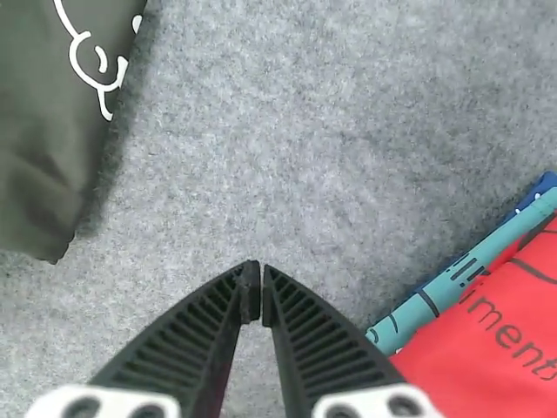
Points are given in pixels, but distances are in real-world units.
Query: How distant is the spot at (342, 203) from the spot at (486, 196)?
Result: Roughly 9.3 cm
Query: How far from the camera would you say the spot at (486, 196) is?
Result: Roughly 25.2 cm
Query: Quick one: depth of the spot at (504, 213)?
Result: Roughly 25.6 cm
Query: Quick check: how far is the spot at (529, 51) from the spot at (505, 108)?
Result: Roughly 3.5 cm
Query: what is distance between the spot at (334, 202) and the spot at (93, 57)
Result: Roughly 16.3 cm
